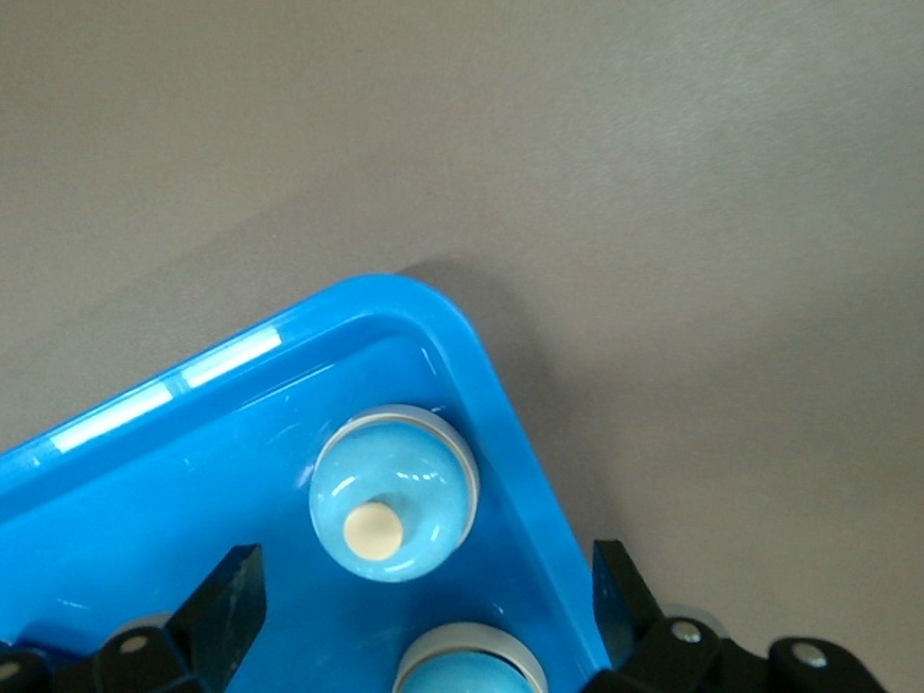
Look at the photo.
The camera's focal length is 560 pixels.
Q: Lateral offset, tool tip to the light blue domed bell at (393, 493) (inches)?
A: Compared with the fingertips, the light blue domed bell at (393, 493) sits off to the side by 0.5 in left.
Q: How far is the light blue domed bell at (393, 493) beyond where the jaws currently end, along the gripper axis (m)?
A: The approach depth from the fingertips to the light blue domed bell at (393, 493) is about 0.025 m.
